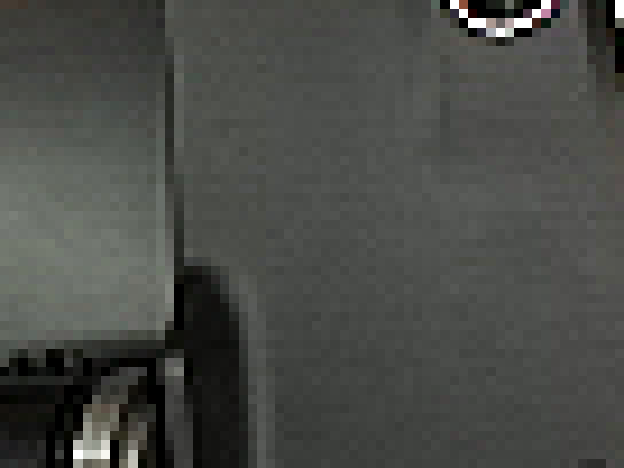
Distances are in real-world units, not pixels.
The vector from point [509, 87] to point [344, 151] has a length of 8.4 cm.
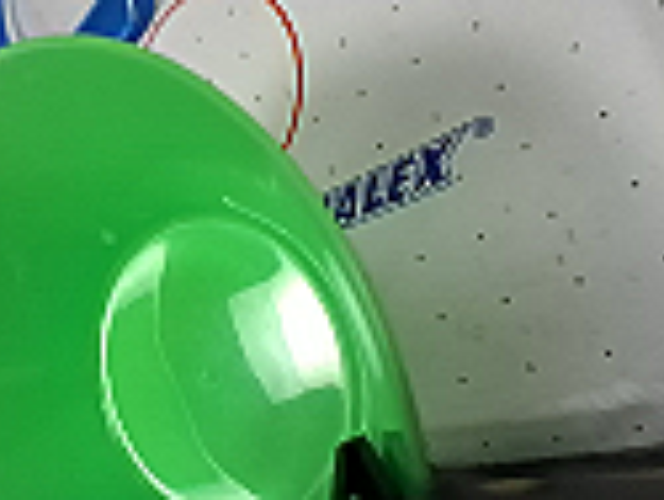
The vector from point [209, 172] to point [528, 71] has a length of 11.2 cm.
